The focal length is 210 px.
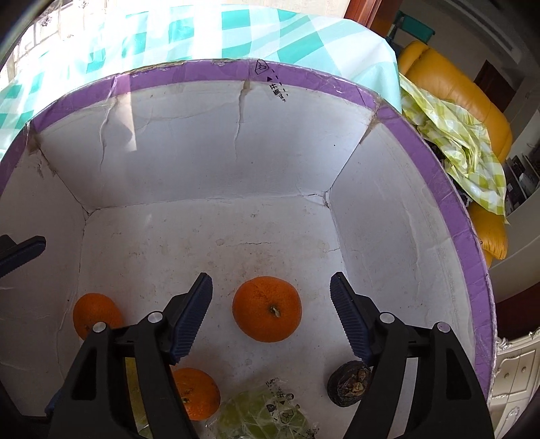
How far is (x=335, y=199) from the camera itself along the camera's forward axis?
0.596 feet

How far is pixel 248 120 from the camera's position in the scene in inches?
4.86

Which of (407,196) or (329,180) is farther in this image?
(329,180)

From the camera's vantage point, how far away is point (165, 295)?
0.134 metres

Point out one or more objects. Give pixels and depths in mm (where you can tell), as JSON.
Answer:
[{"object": "green checked cloth", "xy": [452, 128]}, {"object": "orange", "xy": [266, 312], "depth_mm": 112}, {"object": "teal checked tablecloth", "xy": [236, 30]}, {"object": "dark wrinkled fruit", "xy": [347, 383], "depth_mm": 108}]

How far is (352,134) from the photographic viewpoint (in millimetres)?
131

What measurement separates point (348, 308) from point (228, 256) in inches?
3.98

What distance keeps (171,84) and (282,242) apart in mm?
143

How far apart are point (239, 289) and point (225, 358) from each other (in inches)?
2.18

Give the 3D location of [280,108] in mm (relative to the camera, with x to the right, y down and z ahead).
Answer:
(6, -74, 118)

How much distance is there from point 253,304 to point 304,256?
70mm

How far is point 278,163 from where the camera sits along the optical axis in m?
0.156

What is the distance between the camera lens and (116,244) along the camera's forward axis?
0.140 meters

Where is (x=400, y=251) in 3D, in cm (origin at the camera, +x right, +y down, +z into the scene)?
(8.2, 1.8, 11.3)

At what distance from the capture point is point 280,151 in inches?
5.78

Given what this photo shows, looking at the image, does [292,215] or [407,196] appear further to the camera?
[292,215]

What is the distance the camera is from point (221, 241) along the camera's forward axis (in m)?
0.162

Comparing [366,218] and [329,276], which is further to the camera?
[329,276]
